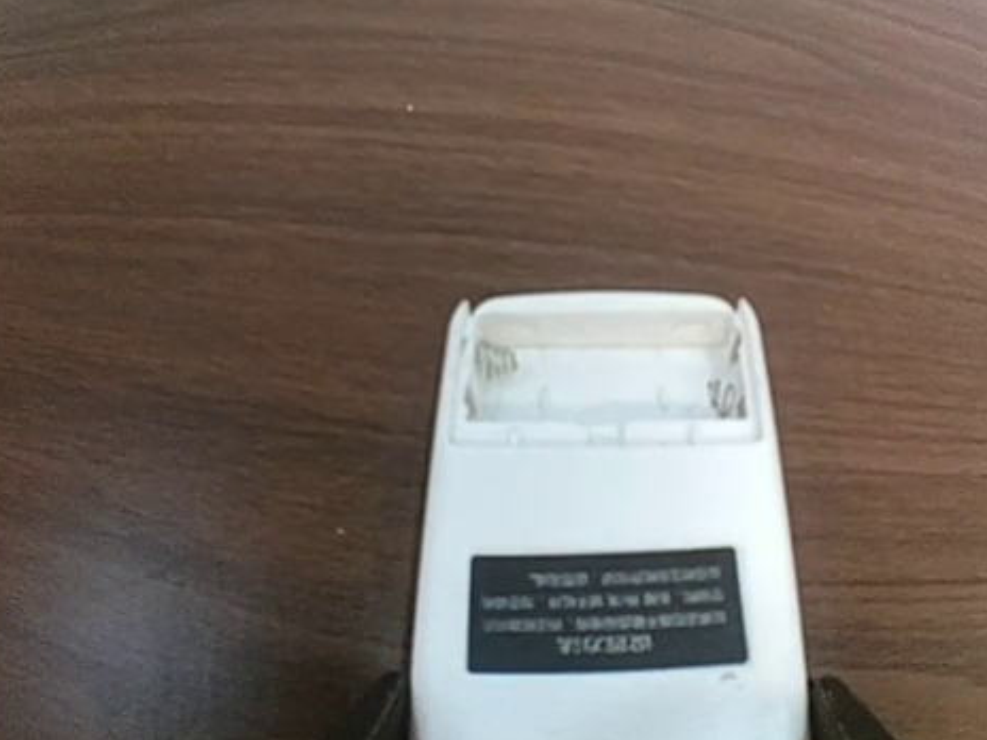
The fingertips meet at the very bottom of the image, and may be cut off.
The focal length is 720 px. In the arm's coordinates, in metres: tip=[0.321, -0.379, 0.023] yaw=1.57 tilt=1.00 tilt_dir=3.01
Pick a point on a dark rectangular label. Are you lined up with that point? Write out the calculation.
Dark rectangular label: at (592, 611)
Spot straight below the gripper: (611, 715)
Error right in the image: about -0.007 m
Error up in the image: about 0.012 m
Image right, in the arm's axes = (cos(yaw), sin(yaw)) = (cos(1.57), sin(1.57)) = (0.001, 1.000)
Image up, in the arm's axes = (-sin(yaw), cos(yaw)) = (-1.000, 0.001)
Move = error right * image right + error up * image up = -0.007 * (0.001, 1.000) + 0.012 * (-1.000, 0.001) = (-0.012, -0.007) m
Target = tip + move = (0.321, -0.379) + (-0.012, -0.007) = (0.309, -0.386) m
Distance to move = sqrt((-0.012)^2 + (-0.007)^2) = 0.014 m
Lined up (within 0.02 m)? 0.014 < 0.02, so yes
